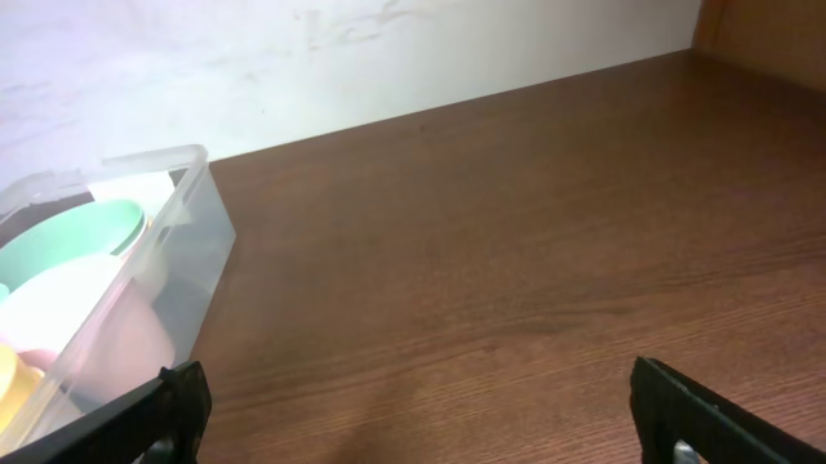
Q1. Gripper needs to go left or right to reach the green bowl at pixel column 98, row 227?
[a] left
[b] right
A1. [a]

Q2. What's the spacing between the jaw tips and the container at pixel column 136, row 335?
[a] 54mm
[b] 238mm
[c] 26mm
[d] 113mm
A2. [b]

Q3. Tell me the along-axis distance from the gripper's tips to the green bowl at pixel column 98, row 227.
[a] 196mm
[b] 278mm
A3. [b]

